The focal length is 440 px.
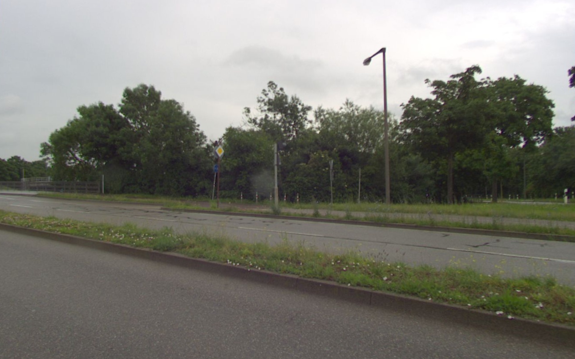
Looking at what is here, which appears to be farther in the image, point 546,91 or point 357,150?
point 546,91

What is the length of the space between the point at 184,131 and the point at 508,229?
28259 mm

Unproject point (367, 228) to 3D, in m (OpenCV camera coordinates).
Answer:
(2.38, 1.44, 13.63)

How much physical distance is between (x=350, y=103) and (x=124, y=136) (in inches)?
788

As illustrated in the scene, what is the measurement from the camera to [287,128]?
48.0 m

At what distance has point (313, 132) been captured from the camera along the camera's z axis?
4371 centimetres

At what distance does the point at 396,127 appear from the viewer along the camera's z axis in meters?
39.5

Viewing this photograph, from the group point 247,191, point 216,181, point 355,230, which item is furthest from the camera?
point 216,181

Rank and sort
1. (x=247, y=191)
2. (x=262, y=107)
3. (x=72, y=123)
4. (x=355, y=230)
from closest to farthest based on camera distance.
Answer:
(x=355, y=230), (x=247, y=191), (x=72, y=123), (x=262, y=107)

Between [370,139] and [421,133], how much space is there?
8.29 m

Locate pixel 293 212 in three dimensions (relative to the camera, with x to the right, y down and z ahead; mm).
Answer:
(204, 1265, 17577)

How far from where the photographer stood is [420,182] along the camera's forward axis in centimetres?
4407

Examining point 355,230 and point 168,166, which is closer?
point 355,230

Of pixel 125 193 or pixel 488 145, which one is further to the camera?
pixel 125 193

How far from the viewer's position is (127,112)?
3698cm

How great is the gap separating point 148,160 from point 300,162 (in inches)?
513

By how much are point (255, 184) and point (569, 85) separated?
25.0 m

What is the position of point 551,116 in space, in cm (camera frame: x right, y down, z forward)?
(2939, -688, 5180)

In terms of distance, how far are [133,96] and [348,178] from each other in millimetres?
19970

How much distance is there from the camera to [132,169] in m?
42.8

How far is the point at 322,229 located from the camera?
13358 millimetres

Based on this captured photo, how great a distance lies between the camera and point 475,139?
33.4 m

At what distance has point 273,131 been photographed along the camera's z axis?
4450 centimetres
